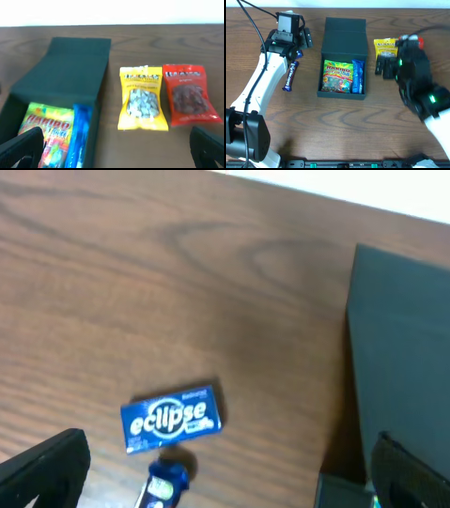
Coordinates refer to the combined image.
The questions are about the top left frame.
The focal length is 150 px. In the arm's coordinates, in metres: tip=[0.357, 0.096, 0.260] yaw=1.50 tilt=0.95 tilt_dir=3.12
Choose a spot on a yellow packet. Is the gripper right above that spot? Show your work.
Yellow packet: at (142, 97)
Going straight down, the gripper lands at: (122, 161)
Offset right in the picture ≈ 0.052 m
Offset up in the picture ≈ 0.136 m
Picture right, in the arm's axes = (cos(yaw), sin(yaw)) = (cos(1.50), sin(1.50)) = (0.071, 0.997)
Picture up, in the arm's axes = (-sin(yaw), cos(yaw)) = (-0.997, 0.071)
Move = offset right × picture right + offset up × picture up = 0.052 × (0.071, 0.997) + 0.136 × (-0.997, 0.071) = (-0.132, 0.061) m
New position = tip + move = (0.357, 0.096) + (-0.132, 0.061) = (0.225, 0.157) m
Length of the move = √((-0.132)² + 0.061²) = 0.145 m
Lined up (within 0.02 m)? 0.145 ≥ 0.02, so no
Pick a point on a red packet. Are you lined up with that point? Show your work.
Red packet: at (189, 95)
Going straight down, the gripper lands at: (122, 161)
Offset right in the picture ≈ 0.162 m
Offset up in the picture ≈ 0.141 m
Picture right, in the arm's axes = (cos(yaw), sin(yaw)) = (cos(1.50), sin(1.50)) = (0.071, 0.997)
Picture up, in the arm's axes = (-sin(yaw), cos(yaw)) = (-0.997, 0.071)
Move = offset right × picture right + offset up × picture up = 0.162 × (0.071, 0.997) + 0.141 × (-0.997, 0.071) = (-0.129, 0.172) m
New position = tip + move = (0.357, 0.096) + (-0.129, 0.172) = (0.228, 0.268) m
Length of the move = √((-0.129)² + 0.172²) = 0.215 m
Lined up (within 0.02 m)? 0.215 ≥ 0.02, so no
